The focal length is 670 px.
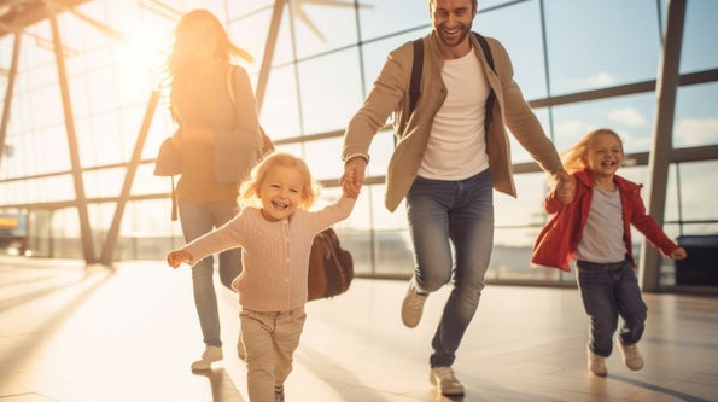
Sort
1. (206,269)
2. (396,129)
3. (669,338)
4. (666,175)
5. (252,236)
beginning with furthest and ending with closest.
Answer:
(666,175) > (669,338) > (206,269) > (396,129) > (252,236)

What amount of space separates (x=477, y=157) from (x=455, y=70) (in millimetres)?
388

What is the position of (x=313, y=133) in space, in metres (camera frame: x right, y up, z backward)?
(-0.83, 1.23, -12.18)

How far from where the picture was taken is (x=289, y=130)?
12.7m

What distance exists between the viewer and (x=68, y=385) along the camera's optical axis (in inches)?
126

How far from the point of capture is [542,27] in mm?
9153

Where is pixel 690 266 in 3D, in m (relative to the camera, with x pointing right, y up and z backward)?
(3.91, -0.77, -7.83)

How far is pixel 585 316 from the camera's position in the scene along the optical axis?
5722mm

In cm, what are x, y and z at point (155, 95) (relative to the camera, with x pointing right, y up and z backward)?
(-471, 242, -1550)

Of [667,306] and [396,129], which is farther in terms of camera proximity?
[667,306]

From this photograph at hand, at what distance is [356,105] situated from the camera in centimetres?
1156

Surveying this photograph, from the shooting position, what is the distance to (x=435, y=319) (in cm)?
578

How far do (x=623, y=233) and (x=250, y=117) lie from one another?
2.02 m

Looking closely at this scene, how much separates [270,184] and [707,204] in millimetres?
7247

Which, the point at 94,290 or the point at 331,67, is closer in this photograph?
the point at 94,290

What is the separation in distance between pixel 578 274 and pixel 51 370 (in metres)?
2.85

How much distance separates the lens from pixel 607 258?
3.27 metres

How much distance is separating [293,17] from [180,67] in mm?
9610

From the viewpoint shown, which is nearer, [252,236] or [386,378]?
[252,236]

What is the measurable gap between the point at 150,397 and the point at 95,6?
16.4m

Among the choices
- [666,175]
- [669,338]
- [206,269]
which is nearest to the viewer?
[206,269]

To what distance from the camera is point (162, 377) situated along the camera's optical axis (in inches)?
134

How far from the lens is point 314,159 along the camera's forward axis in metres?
12.3
